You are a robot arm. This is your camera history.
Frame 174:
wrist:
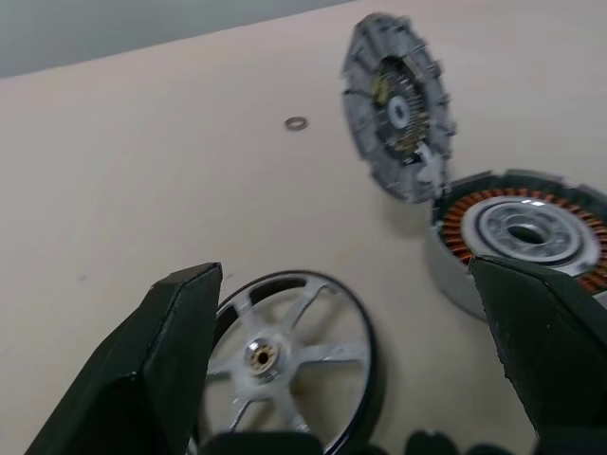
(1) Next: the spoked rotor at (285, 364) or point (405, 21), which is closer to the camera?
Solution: the spoked rotor at (285, 364)
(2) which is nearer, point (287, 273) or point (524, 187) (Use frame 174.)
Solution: point (287, 273)
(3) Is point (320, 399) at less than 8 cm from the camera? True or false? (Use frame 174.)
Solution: false
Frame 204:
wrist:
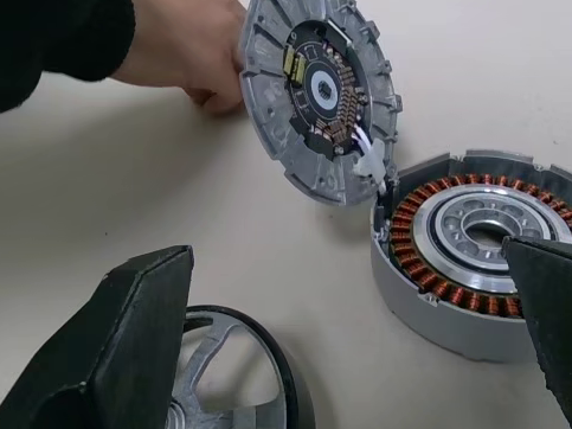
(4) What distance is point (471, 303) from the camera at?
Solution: around 14.9 cm
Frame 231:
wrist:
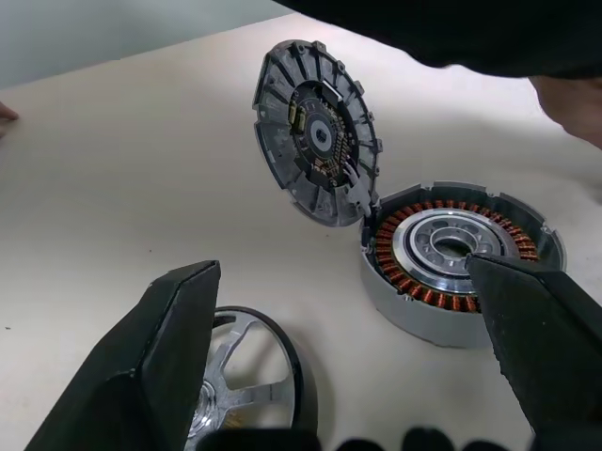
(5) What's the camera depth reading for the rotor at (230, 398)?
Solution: around 12.1 cm
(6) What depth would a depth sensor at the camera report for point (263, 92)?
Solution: around 14.7 cm
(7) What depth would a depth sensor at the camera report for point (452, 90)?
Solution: around 34.0 cm
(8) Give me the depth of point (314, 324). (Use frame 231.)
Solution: around 17.7 cm
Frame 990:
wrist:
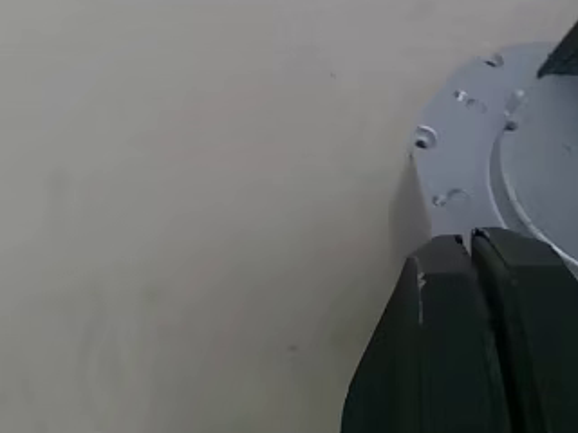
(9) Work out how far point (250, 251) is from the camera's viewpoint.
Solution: around 17.7 cm
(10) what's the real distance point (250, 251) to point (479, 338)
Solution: around 11.3 cm
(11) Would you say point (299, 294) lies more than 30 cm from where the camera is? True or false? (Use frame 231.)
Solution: false
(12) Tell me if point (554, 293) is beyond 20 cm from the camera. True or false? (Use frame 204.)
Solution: false
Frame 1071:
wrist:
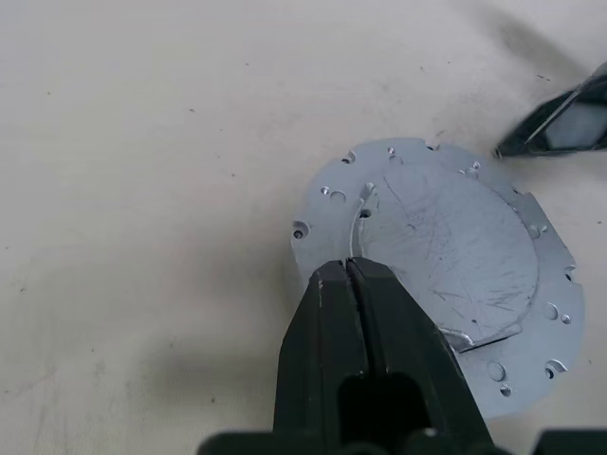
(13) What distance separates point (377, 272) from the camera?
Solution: around 9.3 cm
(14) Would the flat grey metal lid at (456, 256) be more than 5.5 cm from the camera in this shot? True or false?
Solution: true
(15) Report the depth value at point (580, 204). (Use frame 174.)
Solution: around 18.2 cm
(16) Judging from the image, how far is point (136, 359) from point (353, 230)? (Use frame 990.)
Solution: around 6.0 cm
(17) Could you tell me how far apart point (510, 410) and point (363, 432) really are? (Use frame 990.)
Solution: around 1.3 cm
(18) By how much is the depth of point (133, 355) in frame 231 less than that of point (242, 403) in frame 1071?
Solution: 5.3 cm
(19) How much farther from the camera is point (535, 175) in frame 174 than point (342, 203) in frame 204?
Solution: 2.9 cm
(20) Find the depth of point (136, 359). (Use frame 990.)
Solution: around 16.4 cm
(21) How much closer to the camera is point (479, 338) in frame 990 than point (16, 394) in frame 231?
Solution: 9.8 cm
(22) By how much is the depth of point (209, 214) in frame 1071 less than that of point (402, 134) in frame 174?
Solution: 3.9 cm
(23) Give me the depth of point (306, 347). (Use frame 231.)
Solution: around 16.8 cm
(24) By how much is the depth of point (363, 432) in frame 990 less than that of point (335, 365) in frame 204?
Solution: 9.9 cm
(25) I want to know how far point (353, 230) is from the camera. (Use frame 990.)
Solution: around 18.4 cm
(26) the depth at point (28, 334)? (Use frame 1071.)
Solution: around 11.0 cm
